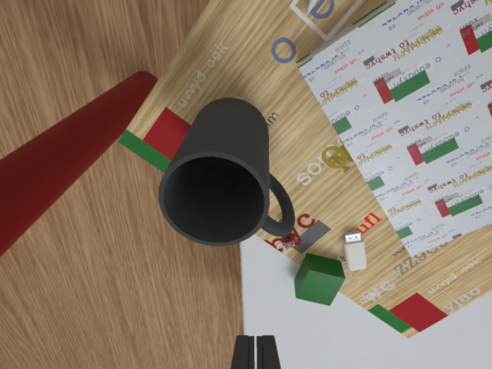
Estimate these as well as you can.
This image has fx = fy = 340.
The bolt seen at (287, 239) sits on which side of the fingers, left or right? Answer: right
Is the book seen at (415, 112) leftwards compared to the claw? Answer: no
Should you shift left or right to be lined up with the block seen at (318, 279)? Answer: right
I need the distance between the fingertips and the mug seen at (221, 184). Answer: 6.6 inches
